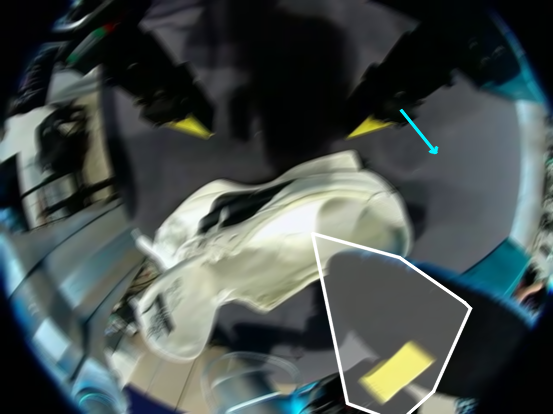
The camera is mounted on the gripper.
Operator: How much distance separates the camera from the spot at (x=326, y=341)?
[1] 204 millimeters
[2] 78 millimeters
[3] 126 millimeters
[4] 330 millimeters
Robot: 4
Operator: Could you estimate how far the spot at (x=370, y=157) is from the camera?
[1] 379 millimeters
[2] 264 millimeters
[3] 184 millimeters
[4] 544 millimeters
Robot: 3
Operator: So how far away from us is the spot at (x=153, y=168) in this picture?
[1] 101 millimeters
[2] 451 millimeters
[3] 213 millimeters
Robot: 3
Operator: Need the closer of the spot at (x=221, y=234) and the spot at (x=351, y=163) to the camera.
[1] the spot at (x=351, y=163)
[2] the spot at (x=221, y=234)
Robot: 2
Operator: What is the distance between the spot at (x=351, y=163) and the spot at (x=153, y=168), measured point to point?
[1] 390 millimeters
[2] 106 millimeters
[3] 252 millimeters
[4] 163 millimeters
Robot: 3
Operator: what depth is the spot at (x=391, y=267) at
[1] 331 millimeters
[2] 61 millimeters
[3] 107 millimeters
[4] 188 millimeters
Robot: 2
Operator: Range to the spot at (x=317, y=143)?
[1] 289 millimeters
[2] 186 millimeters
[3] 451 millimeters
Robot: 2
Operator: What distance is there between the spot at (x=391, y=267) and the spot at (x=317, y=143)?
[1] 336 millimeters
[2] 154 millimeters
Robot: 2
